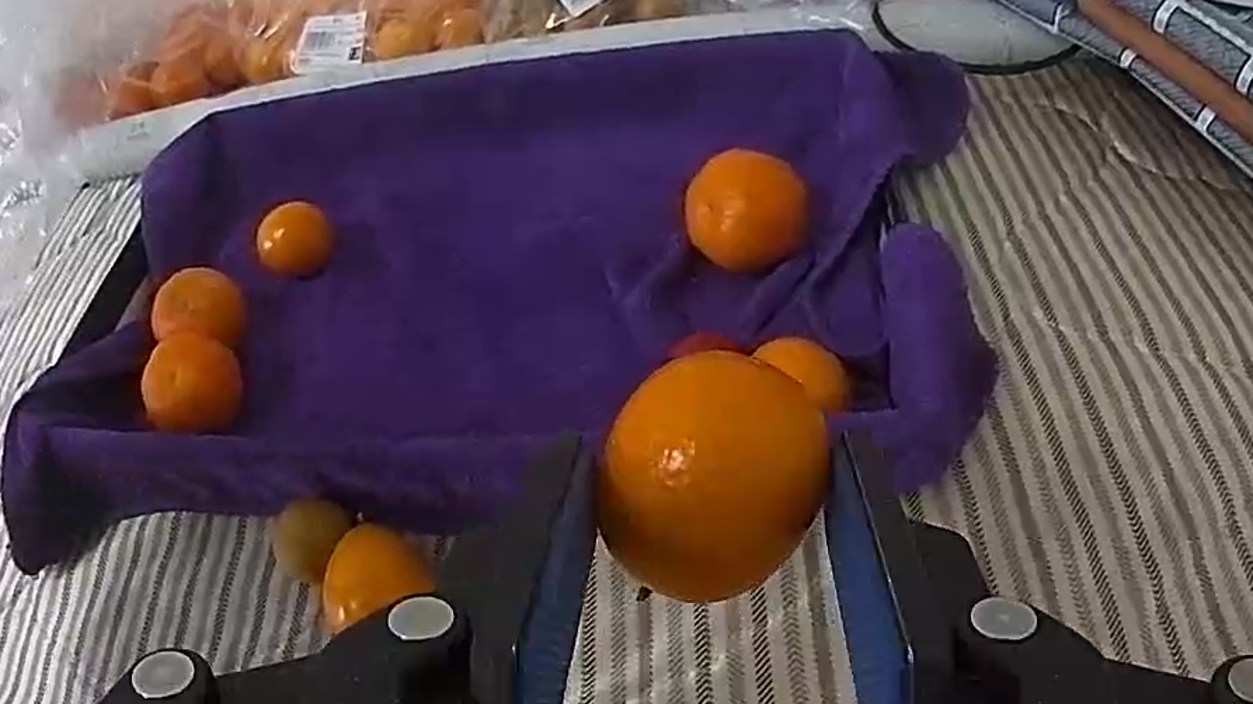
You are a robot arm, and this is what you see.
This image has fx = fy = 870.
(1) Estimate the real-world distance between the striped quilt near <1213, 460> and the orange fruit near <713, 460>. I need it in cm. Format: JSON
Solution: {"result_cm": 19.9}
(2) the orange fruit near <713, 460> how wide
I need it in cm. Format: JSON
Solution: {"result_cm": 2.9}
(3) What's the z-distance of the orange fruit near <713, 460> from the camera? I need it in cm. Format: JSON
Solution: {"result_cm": 10.6}
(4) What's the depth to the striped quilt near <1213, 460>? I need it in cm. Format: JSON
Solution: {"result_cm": 22.7}
